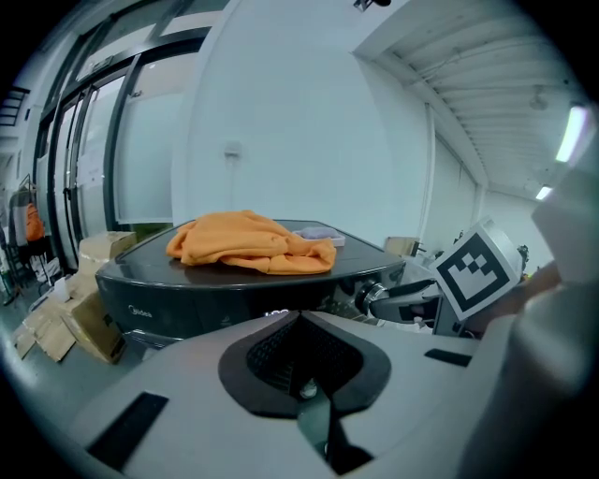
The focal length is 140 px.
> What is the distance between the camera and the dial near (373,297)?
approx. 21.6 centimetres
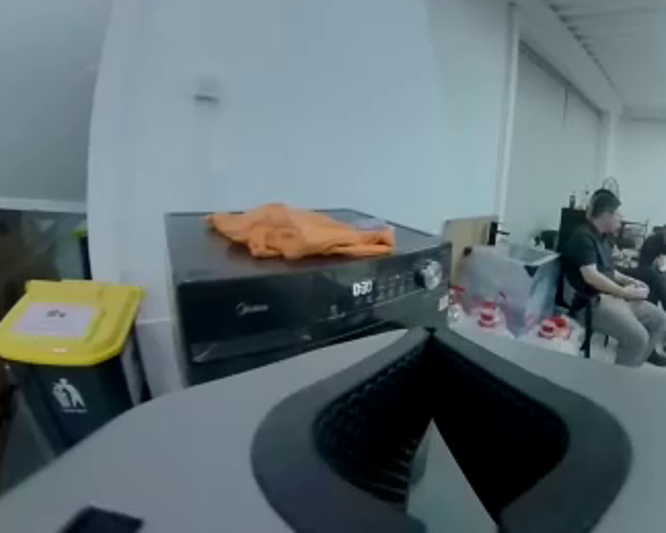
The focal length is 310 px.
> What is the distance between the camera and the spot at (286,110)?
approx. 115.4 centimetres
